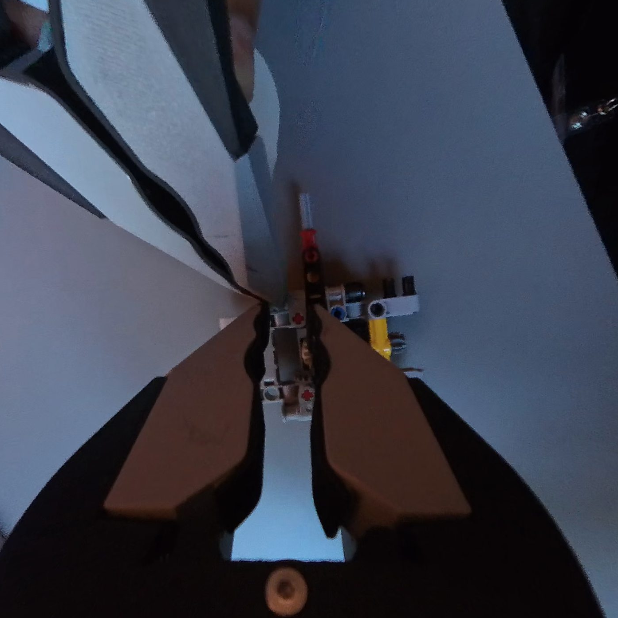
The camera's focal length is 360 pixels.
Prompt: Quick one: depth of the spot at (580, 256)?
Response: I'd say 17.6 centimeters.

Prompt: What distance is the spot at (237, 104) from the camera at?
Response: It's roughly 8.4 centimeters from the lens.

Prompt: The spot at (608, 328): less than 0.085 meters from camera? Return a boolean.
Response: False

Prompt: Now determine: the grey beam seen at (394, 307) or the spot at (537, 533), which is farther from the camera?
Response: The grey beam seen at (394, 307) is further away.

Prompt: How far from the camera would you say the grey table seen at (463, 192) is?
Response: Roughly 17.2 centimeters.

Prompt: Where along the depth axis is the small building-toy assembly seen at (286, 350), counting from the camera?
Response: It's roughly 15.5 centimeters from the lens.

